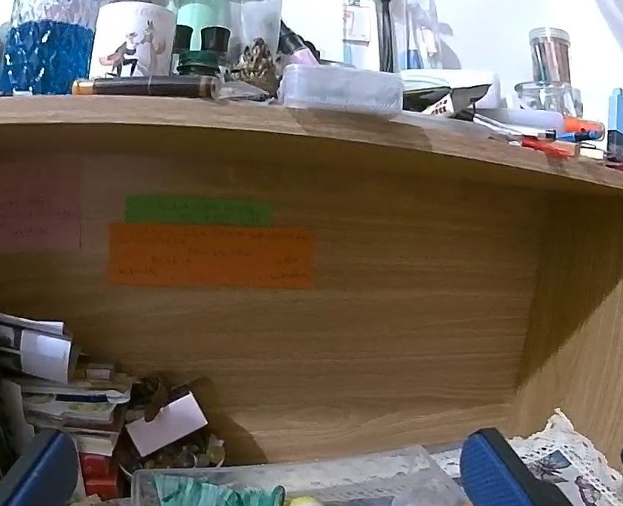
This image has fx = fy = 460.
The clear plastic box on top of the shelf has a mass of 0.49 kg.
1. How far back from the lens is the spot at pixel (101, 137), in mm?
The spot at pixel (101, 137) sits about 278mm away.
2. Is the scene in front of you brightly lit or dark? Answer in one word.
Bright
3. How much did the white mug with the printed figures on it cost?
Can't tell from the photo.
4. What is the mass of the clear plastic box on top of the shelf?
0.49 kg
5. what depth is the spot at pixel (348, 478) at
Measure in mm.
396mm or so.
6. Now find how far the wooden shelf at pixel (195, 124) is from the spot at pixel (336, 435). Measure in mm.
Roughly 421mm in a straight line.
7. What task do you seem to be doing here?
I seem to be reaching toward the clear container under the shelf, perhaps to pick something up or put it down, though the exact task isn't clear.
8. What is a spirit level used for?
A spirit level is used to check whether a surface is perfectly horizontal or vertical.
